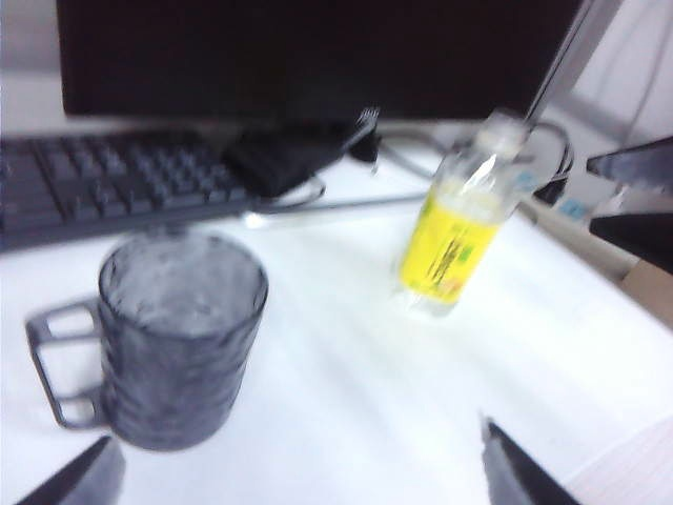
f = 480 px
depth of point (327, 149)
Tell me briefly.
Its depth is about 0.527 meters.

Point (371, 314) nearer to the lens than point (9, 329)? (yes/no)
no

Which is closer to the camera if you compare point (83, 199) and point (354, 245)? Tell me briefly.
Point (83, 199) is nearer the lens.

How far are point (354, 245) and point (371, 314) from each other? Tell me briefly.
Roughly 0.088 meters in a straight line.

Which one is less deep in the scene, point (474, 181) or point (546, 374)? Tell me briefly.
The nearer one is point (474, 181).

